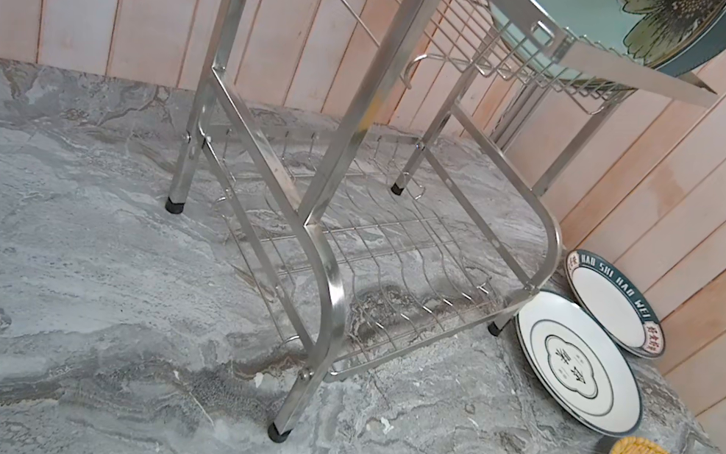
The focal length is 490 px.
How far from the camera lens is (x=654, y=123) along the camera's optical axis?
796 mm

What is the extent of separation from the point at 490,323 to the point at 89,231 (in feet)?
1.39

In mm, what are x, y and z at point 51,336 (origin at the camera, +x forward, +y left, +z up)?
(364, 213, -71)

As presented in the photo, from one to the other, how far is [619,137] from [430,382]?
599mm

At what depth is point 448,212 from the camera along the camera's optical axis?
2.398 ft

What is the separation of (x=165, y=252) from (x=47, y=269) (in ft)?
0.28

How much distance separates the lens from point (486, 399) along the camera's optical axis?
1.675 feet

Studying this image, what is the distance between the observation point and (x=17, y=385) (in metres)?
0.33

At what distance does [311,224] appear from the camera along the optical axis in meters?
0.33

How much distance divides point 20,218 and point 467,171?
2.081 feet

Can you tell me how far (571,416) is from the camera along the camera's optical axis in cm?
55.1

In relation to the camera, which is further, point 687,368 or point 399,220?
point 687,368

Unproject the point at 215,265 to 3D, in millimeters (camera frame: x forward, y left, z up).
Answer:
(468, 132, -34)

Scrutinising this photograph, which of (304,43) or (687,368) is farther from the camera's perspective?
(687,368)

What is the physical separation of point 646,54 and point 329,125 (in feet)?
1.50

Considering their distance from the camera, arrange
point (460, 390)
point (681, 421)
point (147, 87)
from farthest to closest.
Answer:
point (681, 421) > point (147, 87) > point (460, 390)

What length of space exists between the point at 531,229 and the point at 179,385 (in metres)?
0.62

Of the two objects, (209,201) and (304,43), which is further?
(304,43)

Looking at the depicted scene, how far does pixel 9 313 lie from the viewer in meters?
0.36

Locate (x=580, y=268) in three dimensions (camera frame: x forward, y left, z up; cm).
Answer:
(78.8, -36.5, -6.6)

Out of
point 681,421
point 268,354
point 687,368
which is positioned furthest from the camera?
point 687,368

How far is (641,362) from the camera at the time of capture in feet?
2.31

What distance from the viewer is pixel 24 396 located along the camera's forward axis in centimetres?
33.2
